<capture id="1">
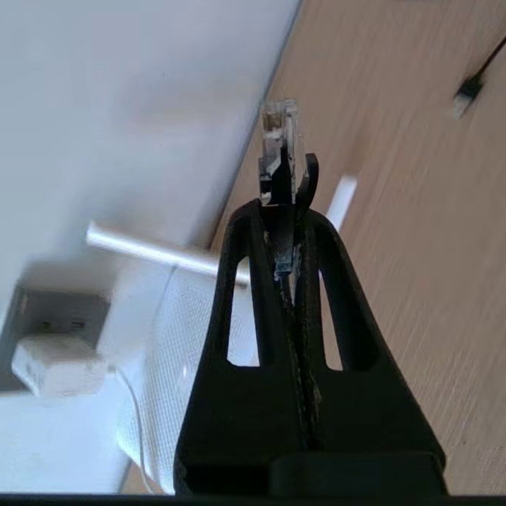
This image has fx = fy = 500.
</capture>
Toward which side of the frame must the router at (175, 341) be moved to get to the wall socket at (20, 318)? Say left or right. left
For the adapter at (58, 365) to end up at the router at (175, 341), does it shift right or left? right
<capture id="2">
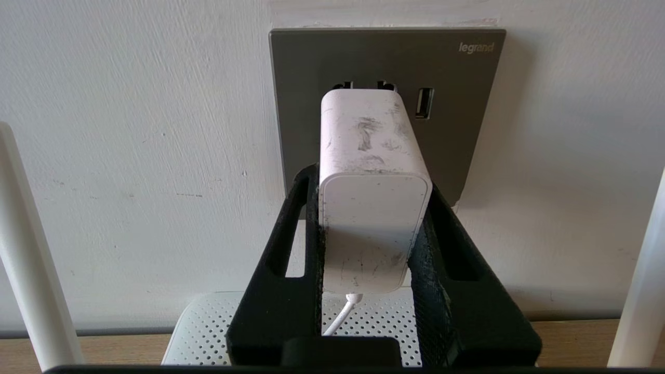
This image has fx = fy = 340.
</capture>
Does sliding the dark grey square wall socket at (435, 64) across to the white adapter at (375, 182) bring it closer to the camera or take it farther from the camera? closer
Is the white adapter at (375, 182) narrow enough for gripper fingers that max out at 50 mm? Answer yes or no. yes
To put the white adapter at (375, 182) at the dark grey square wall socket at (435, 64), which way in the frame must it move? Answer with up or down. up
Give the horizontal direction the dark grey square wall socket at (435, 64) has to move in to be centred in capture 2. left
